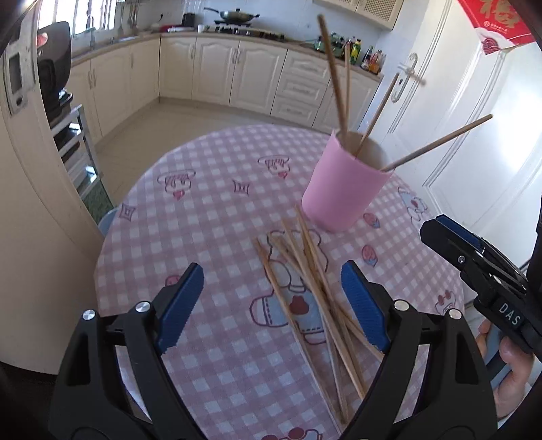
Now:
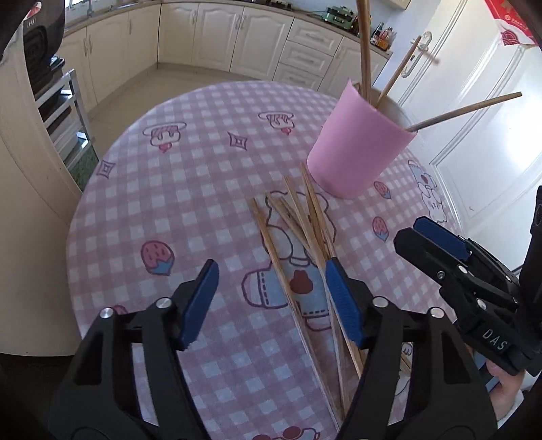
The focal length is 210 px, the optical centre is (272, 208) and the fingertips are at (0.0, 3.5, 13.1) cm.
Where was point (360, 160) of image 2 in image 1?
[345, 200]
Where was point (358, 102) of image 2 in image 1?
[339, 152]
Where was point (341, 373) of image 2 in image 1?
[338, 381]
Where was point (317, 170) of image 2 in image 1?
[310, 210]
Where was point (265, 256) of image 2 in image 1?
[268, 285]
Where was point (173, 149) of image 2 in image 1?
[186, 196]
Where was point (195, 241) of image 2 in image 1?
[210, 275]
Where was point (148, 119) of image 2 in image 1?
[160, 167]
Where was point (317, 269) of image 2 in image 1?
[312, 294]
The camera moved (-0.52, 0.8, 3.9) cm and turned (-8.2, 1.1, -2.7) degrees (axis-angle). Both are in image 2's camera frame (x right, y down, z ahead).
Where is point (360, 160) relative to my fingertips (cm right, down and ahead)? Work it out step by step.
In image 1: (345, 200)
Lens distortion: too large to triangulate
Depth ≈ 17.7 cm
Right of the camera ≈ 8.1 cm
Down from the camera ≈ -4.5 cm
From the fingertips = (right, down, depth) - fingertips = (8.1, -4.5, 17.7) - (0.0, 3.5, 13.1) = (8.1, -8.0, 4.6) cm
If I closed now, would that point be between the fingertips? no
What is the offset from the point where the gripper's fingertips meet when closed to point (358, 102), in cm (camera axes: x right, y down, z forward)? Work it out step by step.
In image 1: (339, 152)
Lens distortion: too large to triangulate
Depth ≈ 14.5 cm
Right of the camera ≈ 7.0 cm
Down from the camera ≈ -8.7 cm
From the fingertips = (right, down, depth) - fingertips = (7.0, -8.7, 14.5) - (0.0, 3.5, 13.1) = (7.0, -12.2, 1.4) cm
If I closed now, would that point be between the fingertips? no
